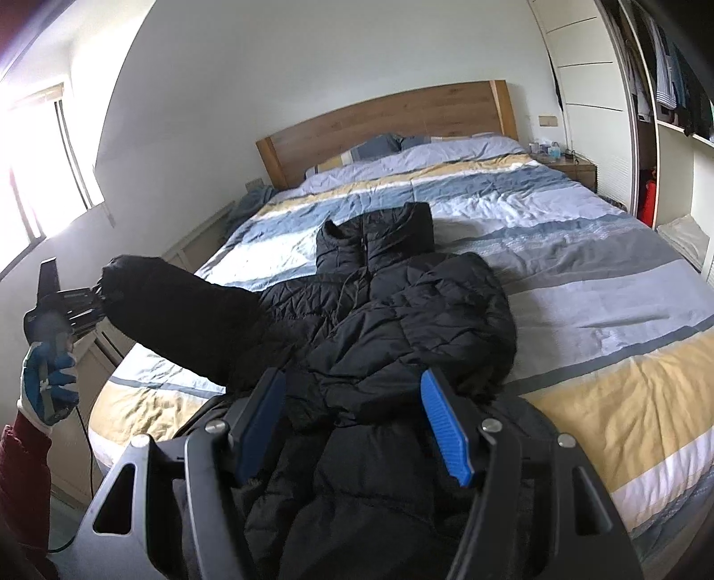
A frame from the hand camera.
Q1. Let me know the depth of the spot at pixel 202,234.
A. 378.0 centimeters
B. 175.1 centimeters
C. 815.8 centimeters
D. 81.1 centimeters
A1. B.

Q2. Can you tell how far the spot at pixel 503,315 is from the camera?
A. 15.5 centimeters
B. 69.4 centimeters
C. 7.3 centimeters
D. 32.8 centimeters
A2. D.

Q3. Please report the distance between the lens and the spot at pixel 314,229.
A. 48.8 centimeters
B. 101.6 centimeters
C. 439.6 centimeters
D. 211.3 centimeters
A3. B.

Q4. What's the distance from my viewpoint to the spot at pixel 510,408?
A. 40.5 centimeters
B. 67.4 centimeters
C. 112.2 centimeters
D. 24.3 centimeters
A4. D.

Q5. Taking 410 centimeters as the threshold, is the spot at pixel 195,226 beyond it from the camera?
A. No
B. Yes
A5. A.

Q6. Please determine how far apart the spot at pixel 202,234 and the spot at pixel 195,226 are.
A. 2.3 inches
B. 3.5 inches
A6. B.

